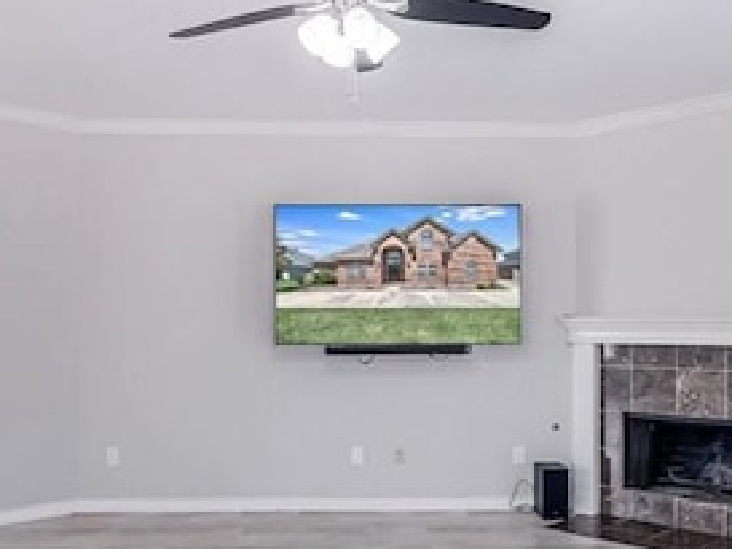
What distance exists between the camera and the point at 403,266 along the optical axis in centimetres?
551

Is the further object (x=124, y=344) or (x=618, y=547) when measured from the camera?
(x=124, y=344)

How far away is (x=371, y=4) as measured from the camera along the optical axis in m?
2.94

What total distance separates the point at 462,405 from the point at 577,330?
3.12 ft

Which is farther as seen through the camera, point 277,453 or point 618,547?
point 277,453

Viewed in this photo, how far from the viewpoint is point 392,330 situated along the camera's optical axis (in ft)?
18.1

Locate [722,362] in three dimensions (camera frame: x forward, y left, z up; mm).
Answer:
(5067, -2220, -557)

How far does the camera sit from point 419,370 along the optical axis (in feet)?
18.9

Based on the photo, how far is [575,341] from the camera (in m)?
5.70

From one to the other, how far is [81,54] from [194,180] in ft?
4.84

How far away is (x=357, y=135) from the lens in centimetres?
588

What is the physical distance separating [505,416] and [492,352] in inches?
18.3

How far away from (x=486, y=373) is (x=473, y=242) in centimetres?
96

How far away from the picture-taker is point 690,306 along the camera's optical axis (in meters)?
5.28

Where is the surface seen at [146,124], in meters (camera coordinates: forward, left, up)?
(5.86, 1.51, 1.02)

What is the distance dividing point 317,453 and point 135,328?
1546 millimetres

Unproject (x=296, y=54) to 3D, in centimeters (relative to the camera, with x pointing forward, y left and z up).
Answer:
(448, 36, 114)

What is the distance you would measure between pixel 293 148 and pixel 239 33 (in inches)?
68.8

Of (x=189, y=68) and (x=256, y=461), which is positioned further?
(x=256, y=461)

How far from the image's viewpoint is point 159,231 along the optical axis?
5.84m

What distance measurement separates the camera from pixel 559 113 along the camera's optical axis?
18.4ft
